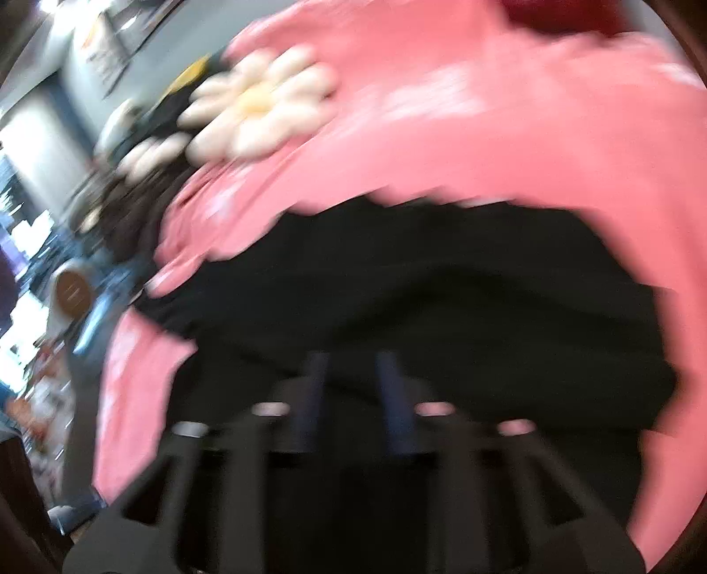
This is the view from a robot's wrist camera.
Which one's further back, the spot at pixel (478, 80) or the spot at pixel (210, 193)? Answer: spot at pixel (210, 193)
Which of the spot at pixel (190, 177) or the spot at pixel (508, 122) is the shorter distance from the camera? Answer: spot at pixel (508, 122)
The spot at pixel (515, 126) or the spot at pixel (272, 68): which one is nearer the camera? Answer: spot at pixel (515, 126)
